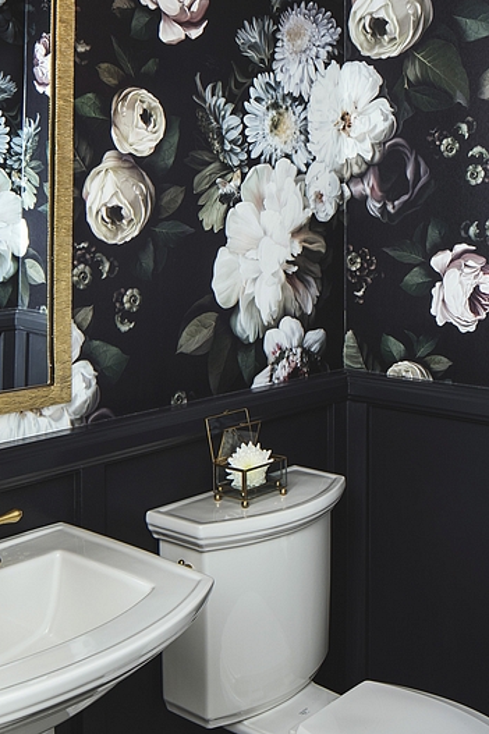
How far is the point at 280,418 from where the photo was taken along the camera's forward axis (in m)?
2.29

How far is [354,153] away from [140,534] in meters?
1.06

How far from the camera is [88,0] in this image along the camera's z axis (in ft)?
5.82

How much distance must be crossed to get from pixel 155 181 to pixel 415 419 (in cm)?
85

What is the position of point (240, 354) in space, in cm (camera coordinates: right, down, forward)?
(-1, -3, 220)

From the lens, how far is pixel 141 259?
1936 mm

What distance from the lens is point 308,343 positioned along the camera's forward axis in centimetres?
237

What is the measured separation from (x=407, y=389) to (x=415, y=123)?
24.4 inches

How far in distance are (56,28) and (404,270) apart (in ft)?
3.34

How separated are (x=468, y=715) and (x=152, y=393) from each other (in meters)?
0.87

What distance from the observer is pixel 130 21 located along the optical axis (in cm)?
186

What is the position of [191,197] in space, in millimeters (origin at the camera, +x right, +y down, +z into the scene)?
(-110, -353, 2030)

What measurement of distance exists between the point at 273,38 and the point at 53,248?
805mm

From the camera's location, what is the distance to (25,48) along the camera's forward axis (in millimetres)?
1673

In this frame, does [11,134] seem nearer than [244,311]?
Yes

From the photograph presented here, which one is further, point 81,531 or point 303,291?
point 303,291

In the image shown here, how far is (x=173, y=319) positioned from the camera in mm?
2022

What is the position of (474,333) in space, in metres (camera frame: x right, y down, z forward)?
(0.51, -0.08, 2.21)

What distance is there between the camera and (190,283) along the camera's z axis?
6.73 ft

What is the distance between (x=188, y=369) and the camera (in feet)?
6.80

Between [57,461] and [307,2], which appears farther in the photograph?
[307,2]
